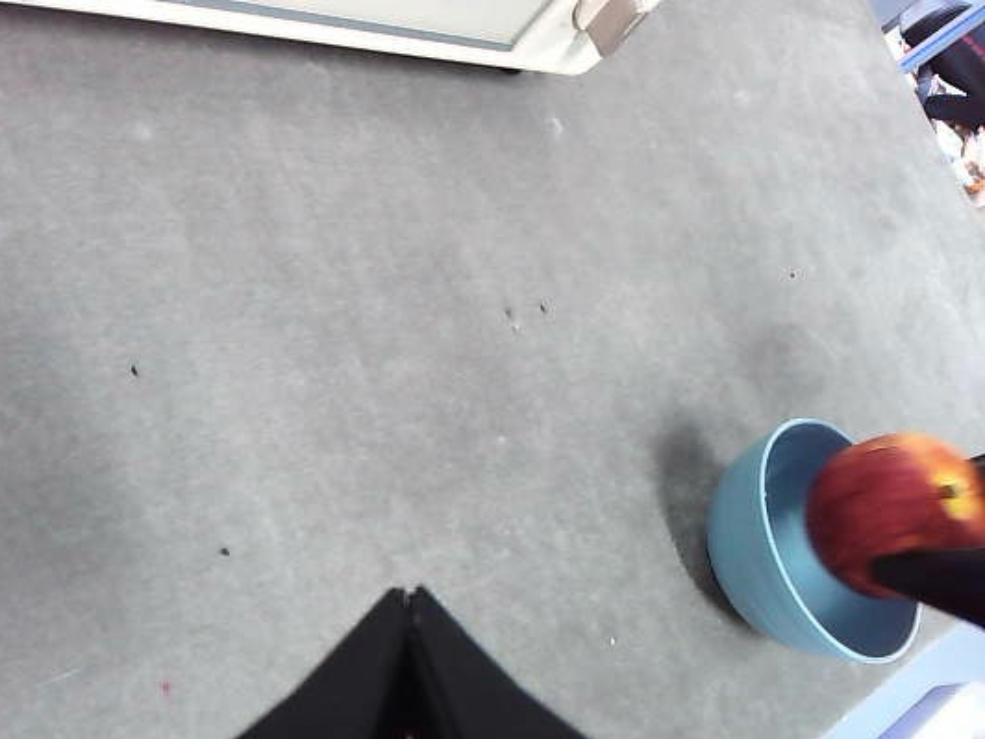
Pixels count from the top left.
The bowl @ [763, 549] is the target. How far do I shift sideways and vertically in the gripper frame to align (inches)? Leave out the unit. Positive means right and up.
(6.3, -4.1)
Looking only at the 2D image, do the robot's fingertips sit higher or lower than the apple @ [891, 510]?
Lower
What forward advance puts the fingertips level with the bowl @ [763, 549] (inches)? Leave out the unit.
9.2
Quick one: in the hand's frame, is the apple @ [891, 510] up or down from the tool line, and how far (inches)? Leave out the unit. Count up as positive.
-3.4
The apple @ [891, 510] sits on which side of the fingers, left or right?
right
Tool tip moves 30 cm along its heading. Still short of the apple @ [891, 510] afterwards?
No
